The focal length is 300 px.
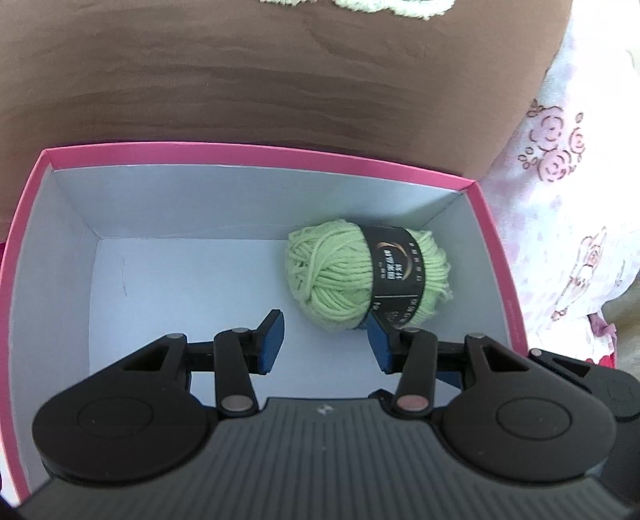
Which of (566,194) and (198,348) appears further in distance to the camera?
(566,194)

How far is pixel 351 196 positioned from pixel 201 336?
0.463ft

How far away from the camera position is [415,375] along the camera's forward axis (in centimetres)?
7.1

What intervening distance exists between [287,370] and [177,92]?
0.19 m

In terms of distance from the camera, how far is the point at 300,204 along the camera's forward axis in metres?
0.19

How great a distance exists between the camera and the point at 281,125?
0.476 ft

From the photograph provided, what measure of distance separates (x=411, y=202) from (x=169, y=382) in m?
0.18

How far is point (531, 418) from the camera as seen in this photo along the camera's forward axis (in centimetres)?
4.5

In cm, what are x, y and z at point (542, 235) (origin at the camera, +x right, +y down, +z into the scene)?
(20.3, -1.1, 22.2)

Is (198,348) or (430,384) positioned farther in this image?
(198,348)

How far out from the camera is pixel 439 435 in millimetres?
48

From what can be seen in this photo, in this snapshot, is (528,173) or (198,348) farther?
(528,173)

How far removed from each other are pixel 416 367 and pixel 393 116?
0.13 metres

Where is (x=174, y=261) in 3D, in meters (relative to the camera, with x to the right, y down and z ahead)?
(-0.112, 0.011, 0.206)

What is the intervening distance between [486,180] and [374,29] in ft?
0.60

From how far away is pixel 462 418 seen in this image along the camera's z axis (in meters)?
0.05

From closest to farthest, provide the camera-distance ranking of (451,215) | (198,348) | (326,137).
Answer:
(198,348)
(326,137)
(451,215)

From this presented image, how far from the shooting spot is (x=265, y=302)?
0.22 meters

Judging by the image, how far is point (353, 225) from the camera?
19.4 cm

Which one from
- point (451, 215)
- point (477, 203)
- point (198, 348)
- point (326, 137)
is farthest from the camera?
point (451, 215)

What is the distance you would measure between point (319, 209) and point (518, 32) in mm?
183

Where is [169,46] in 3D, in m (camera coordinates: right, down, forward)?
(-0.071, -0.093, 0.102)

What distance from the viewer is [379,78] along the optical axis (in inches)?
5.30
